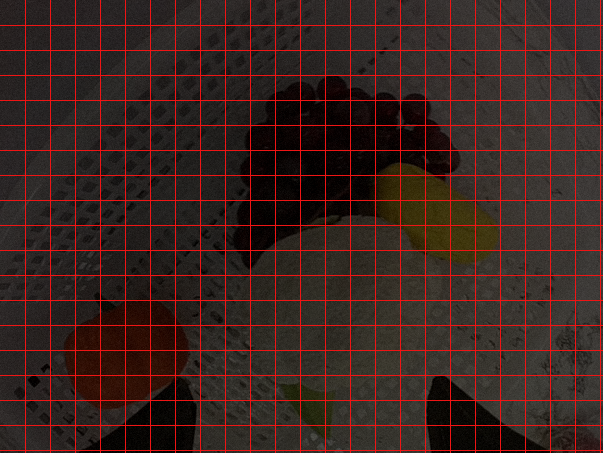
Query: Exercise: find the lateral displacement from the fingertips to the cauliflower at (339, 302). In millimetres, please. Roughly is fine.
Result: right: 13
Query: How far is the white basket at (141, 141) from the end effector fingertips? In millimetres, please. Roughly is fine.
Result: 140
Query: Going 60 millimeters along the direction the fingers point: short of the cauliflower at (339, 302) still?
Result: nope
